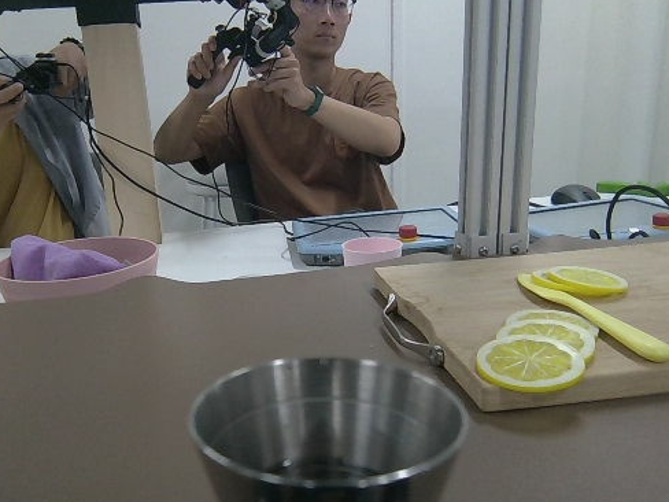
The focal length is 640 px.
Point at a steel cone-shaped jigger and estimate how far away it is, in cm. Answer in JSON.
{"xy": [331, 454], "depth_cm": 19.8}
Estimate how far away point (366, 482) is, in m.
0.14
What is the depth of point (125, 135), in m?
1.15
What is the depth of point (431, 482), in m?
0.15
